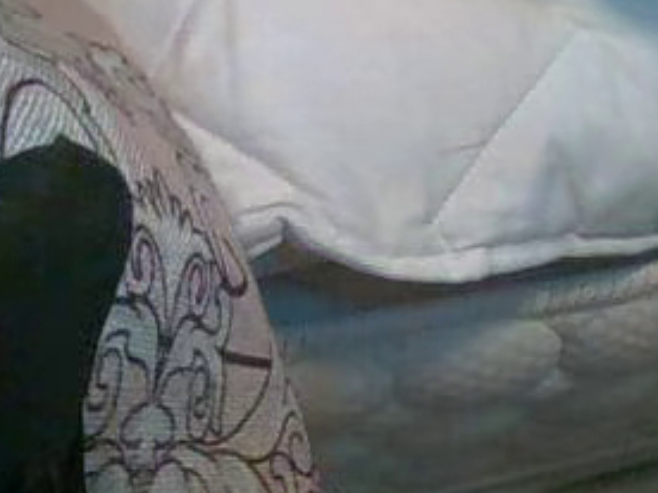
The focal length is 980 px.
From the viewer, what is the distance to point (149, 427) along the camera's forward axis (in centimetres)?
18.7

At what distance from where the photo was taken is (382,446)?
0.441 meters

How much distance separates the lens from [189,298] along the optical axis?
0.668 ft

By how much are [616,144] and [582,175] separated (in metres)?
0.016

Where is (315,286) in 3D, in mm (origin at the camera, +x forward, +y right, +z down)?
(331, -4, 13)

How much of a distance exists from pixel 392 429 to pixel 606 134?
165mm

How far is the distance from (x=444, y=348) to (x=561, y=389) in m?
0.085

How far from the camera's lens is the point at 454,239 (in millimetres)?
320

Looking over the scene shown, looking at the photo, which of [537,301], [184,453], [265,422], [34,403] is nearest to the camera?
[34,403]

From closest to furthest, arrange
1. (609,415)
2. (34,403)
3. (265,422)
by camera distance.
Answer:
(34,403) < (265,422) < (609,415)

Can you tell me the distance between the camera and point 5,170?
0.087m

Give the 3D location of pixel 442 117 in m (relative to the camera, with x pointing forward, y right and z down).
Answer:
(0.321, 0.038, -0.043)

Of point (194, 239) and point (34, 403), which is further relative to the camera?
point (194, 239)

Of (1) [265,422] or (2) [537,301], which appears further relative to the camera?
(2) [537,301]

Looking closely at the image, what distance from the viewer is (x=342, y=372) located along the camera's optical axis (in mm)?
372

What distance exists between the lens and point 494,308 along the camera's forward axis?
36.5 cm

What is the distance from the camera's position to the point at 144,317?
0.591ft

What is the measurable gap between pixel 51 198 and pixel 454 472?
0.437 metres

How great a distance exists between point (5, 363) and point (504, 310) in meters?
0.306

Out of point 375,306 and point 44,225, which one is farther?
point 375,306

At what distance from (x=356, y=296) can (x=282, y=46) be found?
0.089 meters

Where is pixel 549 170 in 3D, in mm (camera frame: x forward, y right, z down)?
(326, 74, -26)

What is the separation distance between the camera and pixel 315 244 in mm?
306
